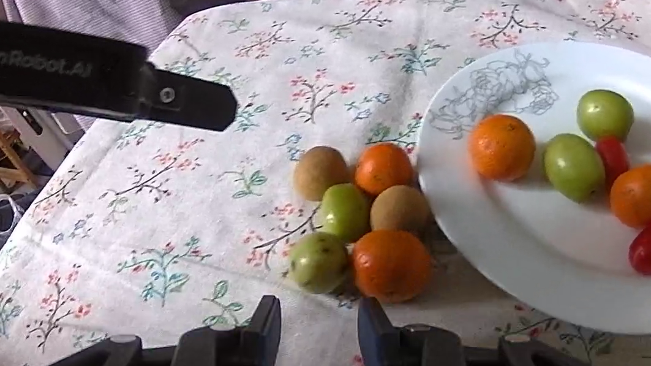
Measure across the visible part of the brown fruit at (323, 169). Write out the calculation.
Actual size ≈ 3.0 cm
Endpoints: (294, 187), (343, 157)
Apparent size = sqrt((343 - 294)^2 + (187 - 157)^2) = 57 px
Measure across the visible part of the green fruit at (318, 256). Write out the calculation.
Actual size ≈ 2.7 cm
Endpoints: (318, 231), (318, 293)
Apparent size = 293 - 231 = 62 px
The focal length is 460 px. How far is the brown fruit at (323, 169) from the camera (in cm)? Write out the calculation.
Depth = focal length * actual size / apparent size = 460 * 3.0 / 57 = 24.2 cm
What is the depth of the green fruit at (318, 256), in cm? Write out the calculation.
Depth = focal length * actual size / apparent size = 460 * 2.7 / 62 = 20.0 cm
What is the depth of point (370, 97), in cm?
28.9
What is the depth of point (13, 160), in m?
0.799
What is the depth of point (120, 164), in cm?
31.9
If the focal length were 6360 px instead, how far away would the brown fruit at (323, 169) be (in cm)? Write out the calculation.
Depth = focal length * actual size / apparent size = 6360 * 3.0 / 57 = 334.7 cm
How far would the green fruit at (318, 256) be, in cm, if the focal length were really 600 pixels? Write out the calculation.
Depth = focal length * actual size / apparent size = 600 * 2.7 / 62 = 26.1 cm
